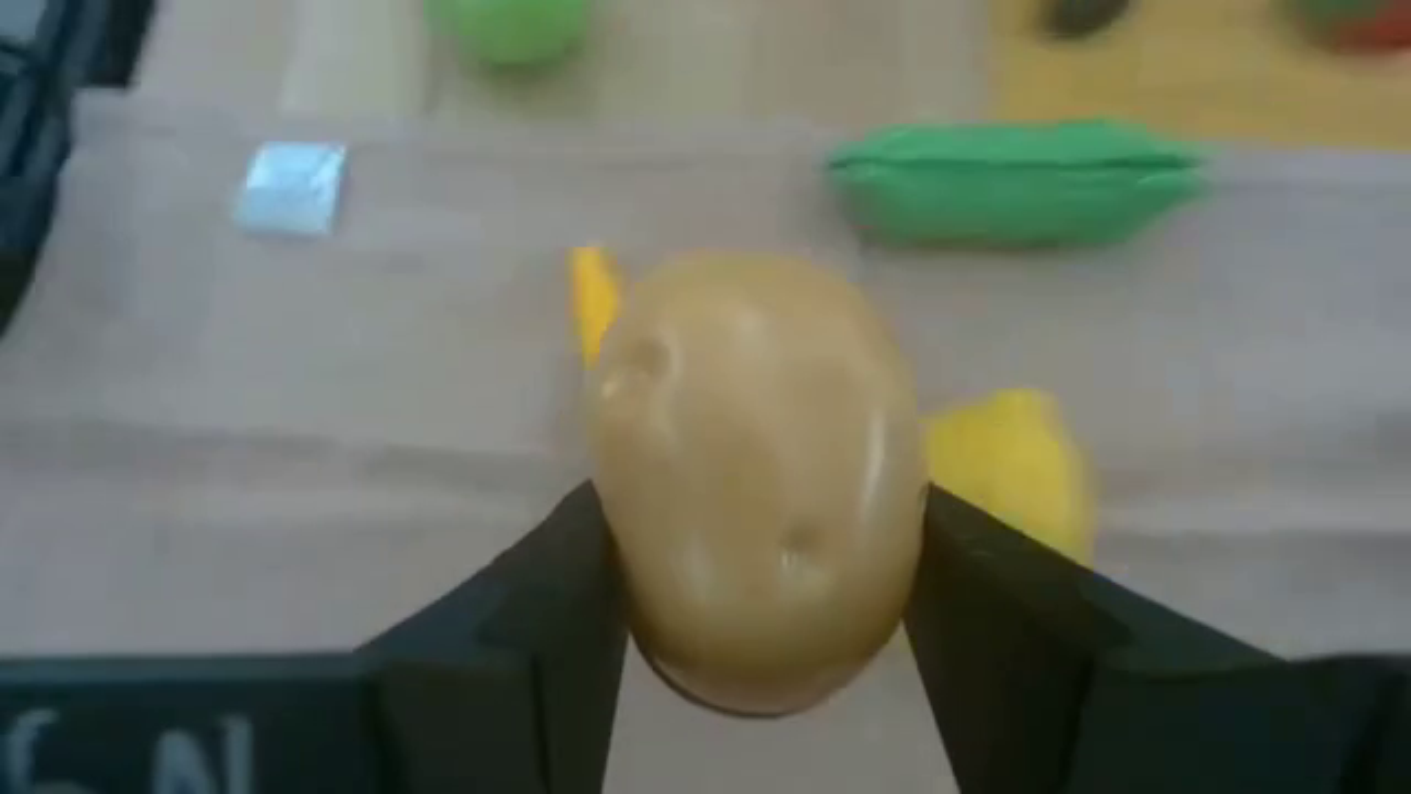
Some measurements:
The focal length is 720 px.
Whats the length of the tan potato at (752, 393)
56 mm
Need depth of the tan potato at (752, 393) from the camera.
82 mm
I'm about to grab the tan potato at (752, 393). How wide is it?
39 mm
